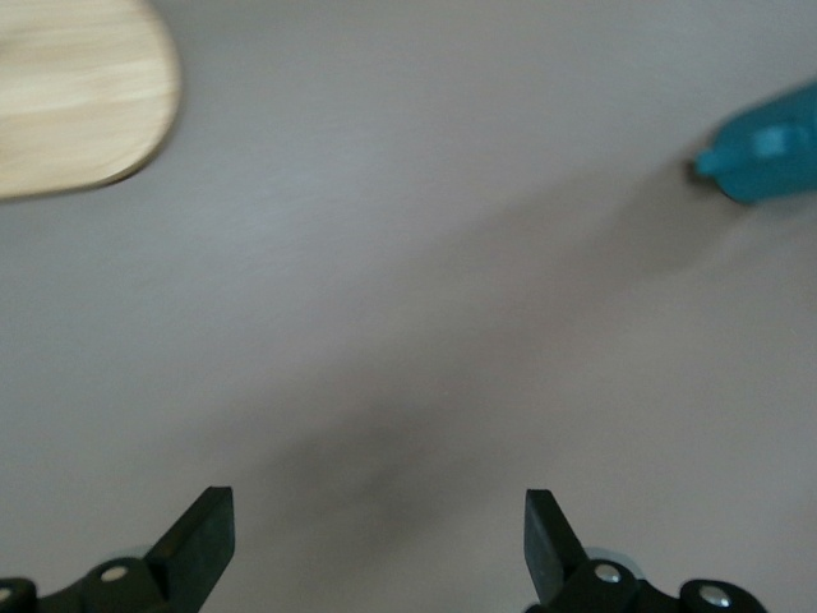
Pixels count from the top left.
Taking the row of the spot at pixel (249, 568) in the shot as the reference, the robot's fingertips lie above it.
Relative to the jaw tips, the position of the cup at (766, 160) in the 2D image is higher.
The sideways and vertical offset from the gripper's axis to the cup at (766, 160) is 0.255 m right and 0.151 m up.
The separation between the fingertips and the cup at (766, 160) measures 0.352 m.
